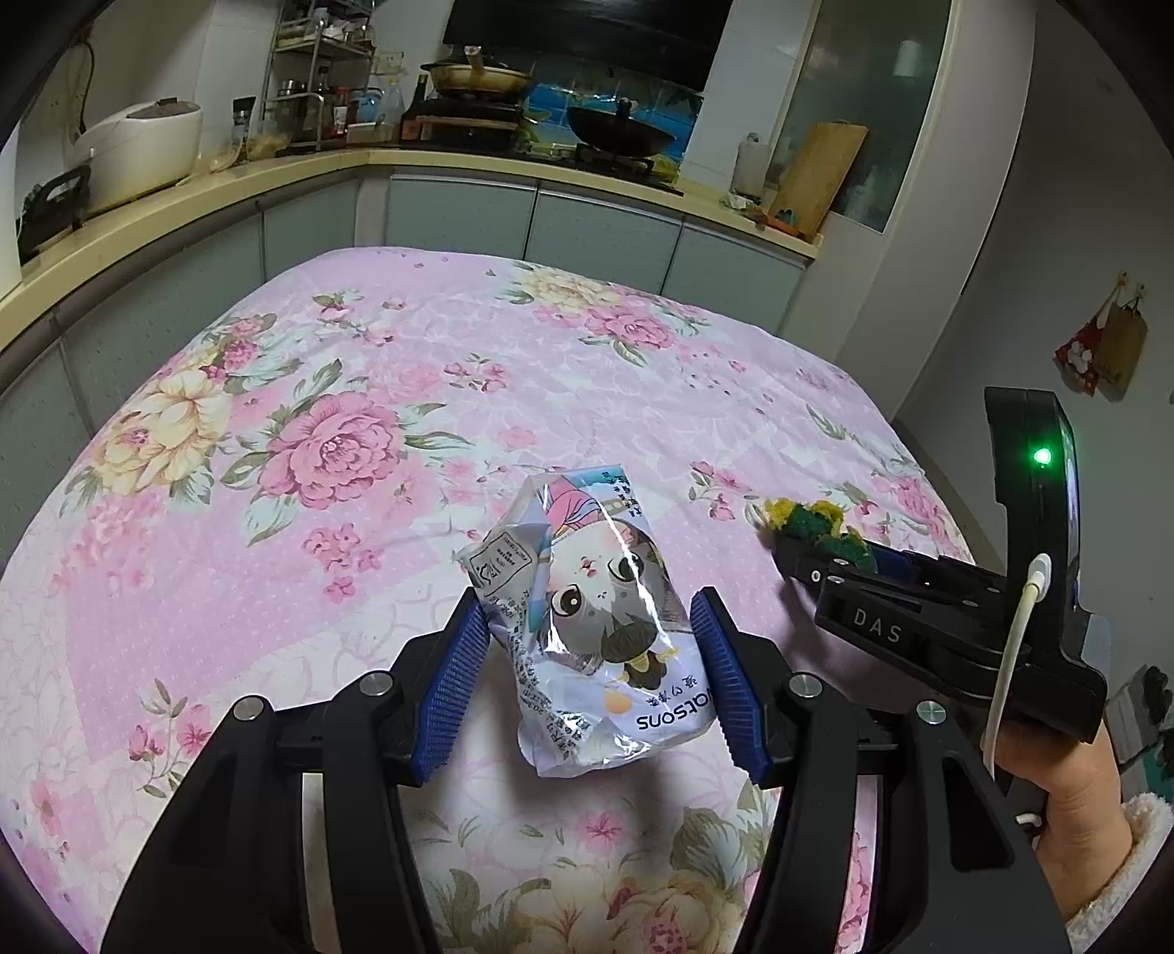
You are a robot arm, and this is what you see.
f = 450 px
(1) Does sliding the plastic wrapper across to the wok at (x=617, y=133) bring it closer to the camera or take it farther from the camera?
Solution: farther
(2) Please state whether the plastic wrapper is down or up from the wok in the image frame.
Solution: down
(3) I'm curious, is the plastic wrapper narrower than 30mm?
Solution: no
